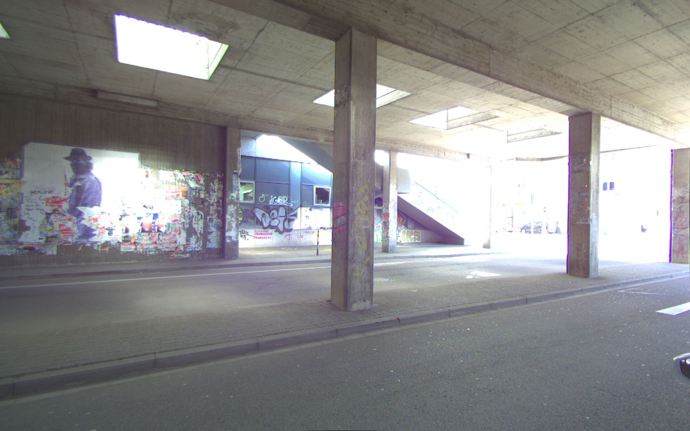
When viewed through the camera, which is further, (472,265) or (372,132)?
(472,265)

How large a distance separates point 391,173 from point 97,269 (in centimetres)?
1134

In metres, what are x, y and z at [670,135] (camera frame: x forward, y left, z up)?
(11.88, -10.84, 2.66)

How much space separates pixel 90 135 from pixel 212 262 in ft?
16.3

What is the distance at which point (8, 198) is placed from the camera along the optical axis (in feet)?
31.0

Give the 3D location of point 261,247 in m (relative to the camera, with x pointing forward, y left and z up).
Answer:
(15.80, 3.84, -1.27)

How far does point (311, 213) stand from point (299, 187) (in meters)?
1.39

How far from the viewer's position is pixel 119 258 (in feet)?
35.3

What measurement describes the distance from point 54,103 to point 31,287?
5.60 meters

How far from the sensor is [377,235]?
66.1ft

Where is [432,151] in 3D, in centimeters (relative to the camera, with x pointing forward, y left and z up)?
(1731, -414, 316)

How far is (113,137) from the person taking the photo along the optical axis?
35.1ft

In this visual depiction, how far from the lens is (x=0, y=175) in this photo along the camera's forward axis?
30.7 feet

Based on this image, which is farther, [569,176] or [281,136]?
[281,136]

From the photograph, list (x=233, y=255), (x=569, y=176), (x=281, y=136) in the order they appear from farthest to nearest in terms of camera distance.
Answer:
(x=281, y=136) > (x=233, y=255) > (x=569, y=176)

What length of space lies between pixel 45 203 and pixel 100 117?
2.77 metres

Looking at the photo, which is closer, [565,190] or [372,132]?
[372,132]

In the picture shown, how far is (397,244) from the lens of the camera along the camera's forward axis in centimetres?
1843

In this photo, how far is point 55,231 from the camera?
9.96 meters

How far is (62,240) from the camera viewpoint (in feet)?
33.0

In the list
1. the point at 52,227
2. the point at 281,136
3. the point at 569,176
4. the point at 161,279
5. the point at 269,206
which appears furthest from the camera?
the point at 269,206

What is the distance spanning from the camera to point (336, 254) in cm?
539

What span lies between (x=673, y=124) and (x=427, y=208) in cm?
1044
